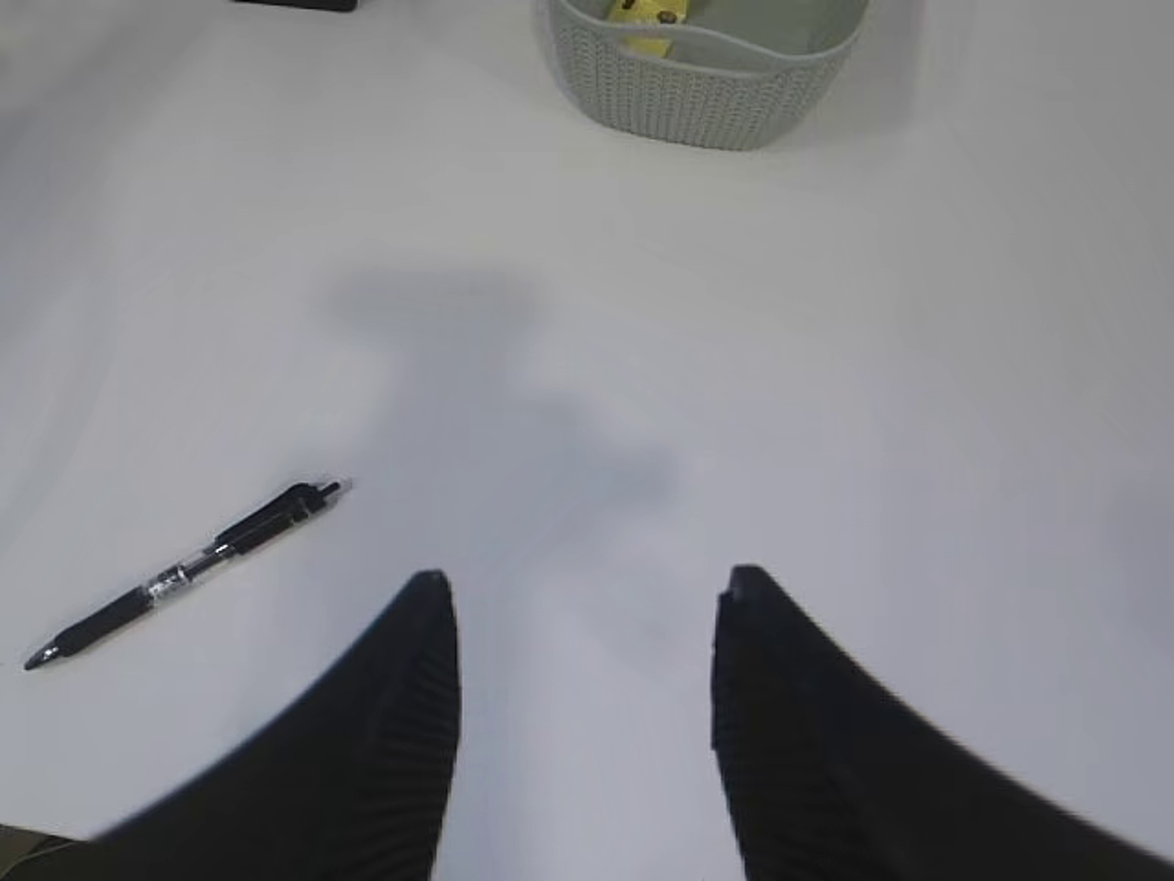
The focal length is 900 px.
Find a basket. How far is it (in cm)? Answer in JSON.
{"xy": [747, 65], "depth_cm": 40.4}
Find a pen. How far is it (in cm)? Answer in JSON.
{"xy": [303, 500], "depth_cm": 41.0}
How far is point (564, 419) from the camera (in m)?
0.43
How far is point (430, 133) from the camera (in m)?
0.48
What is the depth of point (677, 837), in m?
0.38
